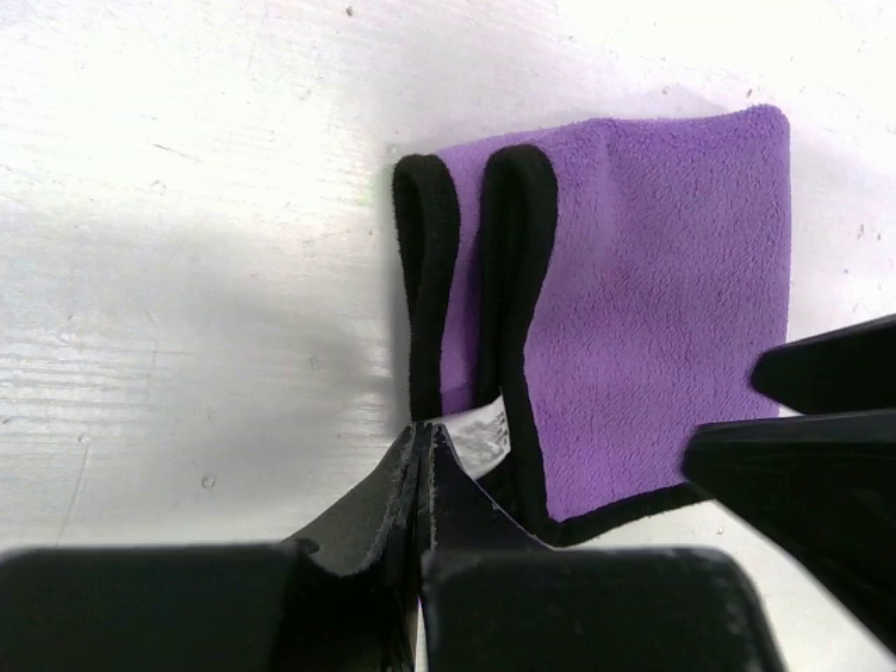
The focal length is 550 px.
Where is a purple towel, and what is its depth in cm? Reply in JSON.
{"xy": [595, 265], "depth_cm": 17.9}
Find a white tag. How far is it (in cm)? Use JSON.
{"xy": [480, 434], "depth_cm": 17.7}
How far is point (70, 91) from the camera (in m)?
0.133
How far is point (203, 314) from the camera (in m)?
0.154
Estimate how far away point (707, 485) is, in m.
0.115
